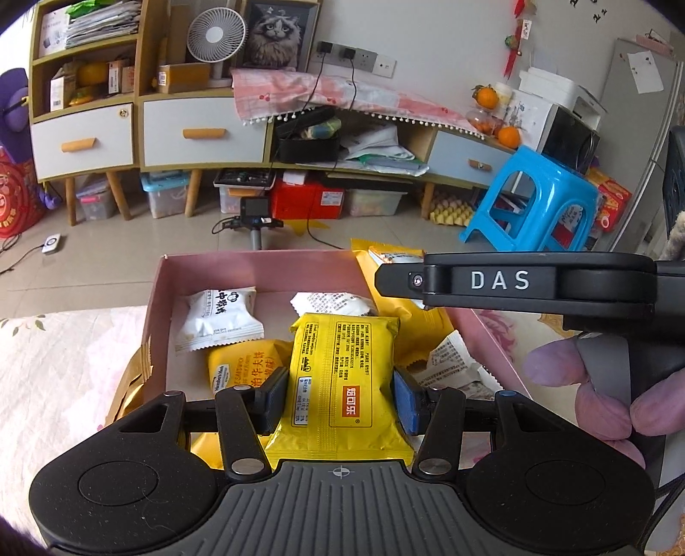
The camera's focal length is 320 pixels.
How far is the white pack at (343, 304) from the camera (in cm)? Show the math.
True span ≈ 5.9 cm
Endpoints: (292, 304), (373, 304)
Span in the image = 373 − 292 = 81 px
Distance from the camera = focal length × true span / span in the image = 320 × 5.9 / 81 = 23.3 cm
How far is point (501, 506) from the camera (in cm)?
4.4
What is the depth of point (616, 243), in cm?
136.4
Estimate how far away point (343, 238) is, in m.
1.009
